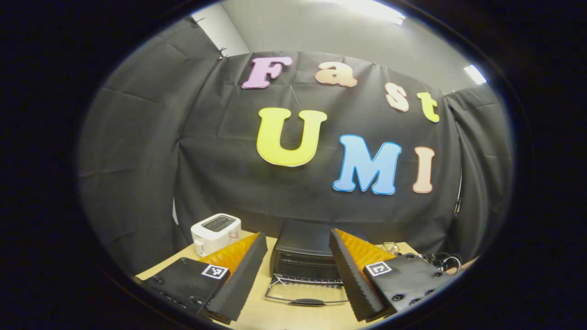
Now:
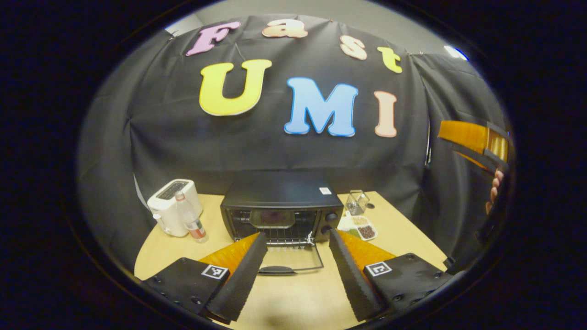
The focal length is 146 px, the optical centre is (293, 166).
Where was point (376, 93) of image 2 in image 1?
[416, 149]
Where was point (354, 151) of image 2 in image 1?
[392, 207]
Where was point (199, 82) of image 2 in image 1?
[257, 124]
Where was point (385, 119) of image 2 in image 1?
[423, 176]
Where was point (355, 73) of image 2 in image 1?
[398, 127]
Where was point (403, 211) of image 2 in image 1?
[426, 256]
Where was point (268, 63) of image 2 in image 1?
[324, 116]
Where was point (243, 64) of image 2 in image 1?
[300, 113]
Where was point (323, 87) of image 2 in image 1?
[371, 145]
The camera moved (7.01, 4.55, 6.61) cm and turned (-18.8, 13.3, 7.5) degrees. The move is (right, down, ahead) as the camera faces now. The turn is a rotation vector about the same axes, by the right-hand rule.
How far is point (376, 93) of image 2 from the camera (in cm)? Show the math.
Match in image 1: (416, 149)
Lens distortion: too large to triangulate
Depth by eye ~ 63.4 cm
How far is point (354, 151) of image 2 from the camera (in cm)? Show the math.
Match in image 1: (392, 207)
Lens distortion: too large to triangulate
Depth by eye ~ 72.5 cm
